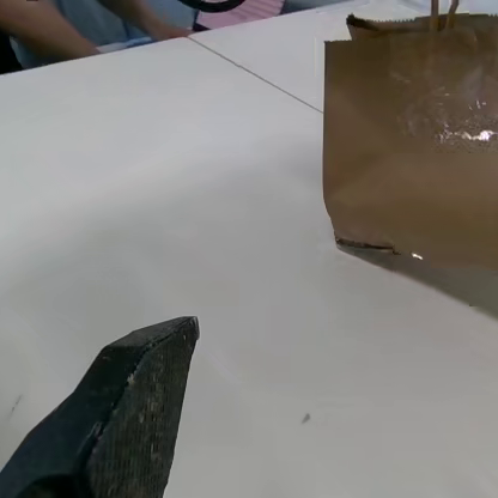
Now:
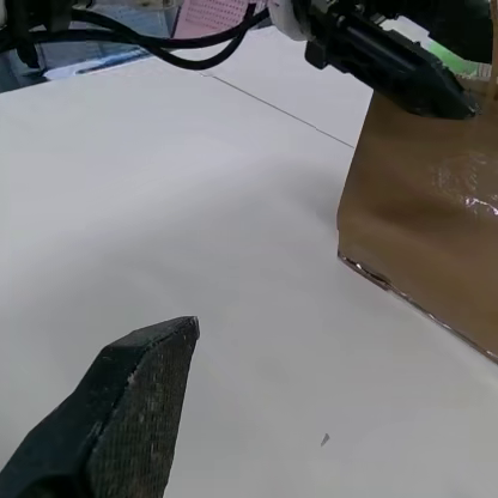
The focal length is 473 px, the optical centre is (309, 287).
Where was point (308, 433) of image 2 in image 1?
[286, 410]
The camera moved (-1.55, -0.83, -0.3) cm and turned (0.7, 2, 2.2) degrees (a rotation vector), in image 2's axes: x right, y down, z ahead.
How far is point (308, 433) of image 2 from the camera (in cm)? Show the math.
Same point in image 1: (286, 410)
Lens distortion: small
Corrected for the turn = (286, 410) rotated by (-0.7, -2, -2.2) degrees = (274, 418)
Disparity in x = 274 - 308 = -34 px
Pixels from centre = 274 - 309 = -35 px
Depth = (focal length × move right - pixels from centre × move ahead) / disparity = (473 × (-1.55) - (-35) × (-0.3)) / (-34) = (-733.15 - 10.5) / (-34) = -743.65 / (-34) = 21.9 cm
